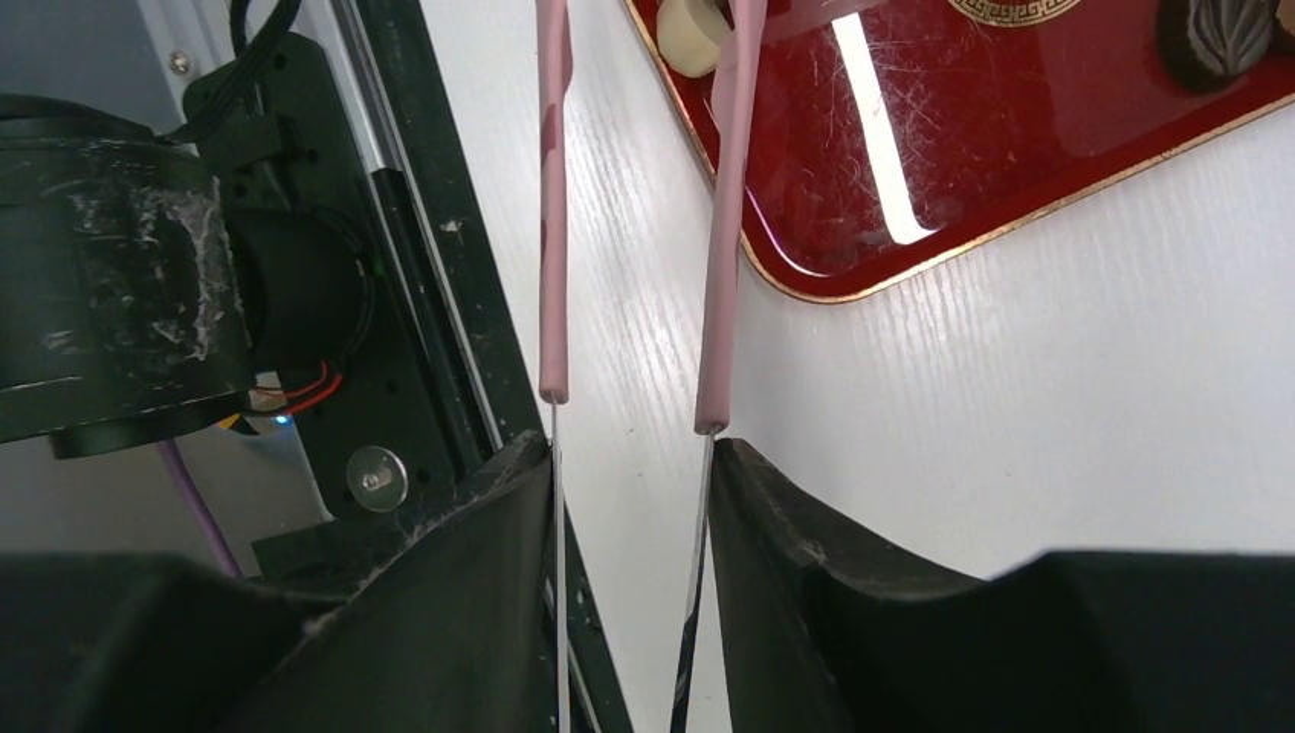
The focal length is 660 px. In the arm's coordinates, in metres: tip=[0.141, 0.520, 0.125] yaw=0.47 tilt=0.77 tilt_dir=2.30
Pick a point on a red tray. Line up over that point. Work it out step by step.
Red tray: at (946, 122)
Going straight down, the gripper lands at: (704, 375)
Gap right in the picture ≈ 0.080 m
Gap up in the picture ≈ 0.089 m
Picture right, in the arm's axes = (cos(yaw), sin(yaw)) = (cos(0.47), sin(0.47)) = (0.892, 0.453)
Picture up, in the arm's axes = (-sin(yaw), cos(yaw)) = (-0.453, 0.892)
Move = gap right × picture right + gap up × picture up = 0.080 × (0.892, 0.453) + 0.089 × (-0.453, 0.892) = (0.031, 0.116) m
Goal = tip + move = (0.141, 0.520) + (0.031, 0.116) = (0.172, 0.636) m
Length of the move = √(0.031² + 0.116²) = 0.120 m
Lined up before the move (within 0.02 m)? 0.120 ≥ 0.02, so no
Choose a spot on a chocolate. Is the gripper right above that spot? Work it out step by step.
Chocolate: at (1211, 31)
Going straight down, the gripper lands at: (704, 375)
Gap right in the picture ≈ 0.147 m
Gap up in the picture ≈ 0.109 m
Picture right, in the arm's axes = (cos(yaw), sin(yaw)) = (cos(0.47), sin(0.47)) = (0.892, 0.453)
Picture up, in the arm's axes = (-sin(yaw), cos(yaw)) = (-0.453, 0.892)
Move = gap right × picture right + gap up × picture up = 0.147 × (0.892, 0.453) + 0.109 × (-0.453, 0.892) = (0.082, 0.164) m
Goal = tip + move = (0.141, 0.520) + (0.082, 0.164) = (0.223, 0.684) m
Length of the move = √(0.082² + 0.164²) = 0.183 m
Lined up (within 0.02 m)? 0.183 ≥ 0.02, so no
